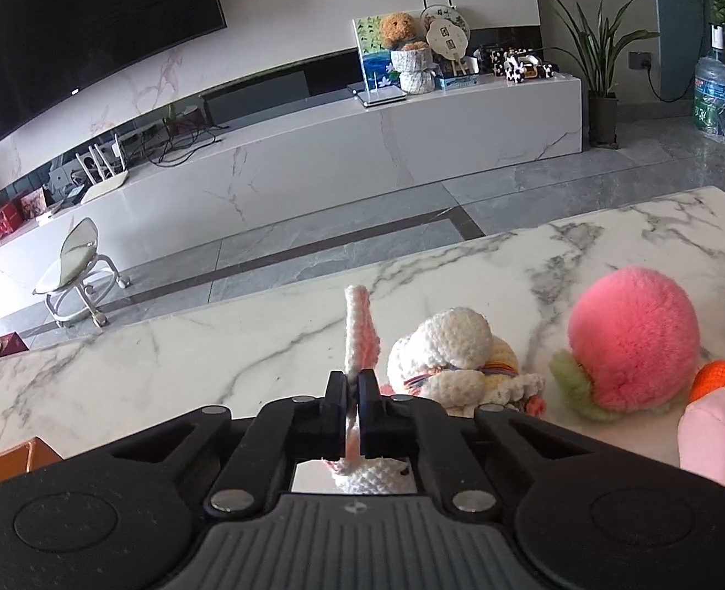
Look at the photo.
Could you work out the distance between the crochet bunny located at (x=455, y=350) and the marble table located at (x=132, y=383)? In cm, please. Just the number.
28.4

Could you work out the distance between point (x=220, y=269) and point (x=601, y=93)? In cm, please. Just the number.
156.4

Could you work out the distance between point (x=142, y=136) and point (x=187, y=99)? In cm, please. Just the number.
22.2

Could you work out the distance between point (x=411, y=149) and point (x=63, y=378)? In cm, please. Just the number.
121.2

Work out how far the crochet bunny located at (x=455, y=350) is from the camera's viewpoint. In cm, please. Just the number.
17.8

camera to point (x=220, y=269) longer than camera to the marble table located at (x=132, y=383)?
yep

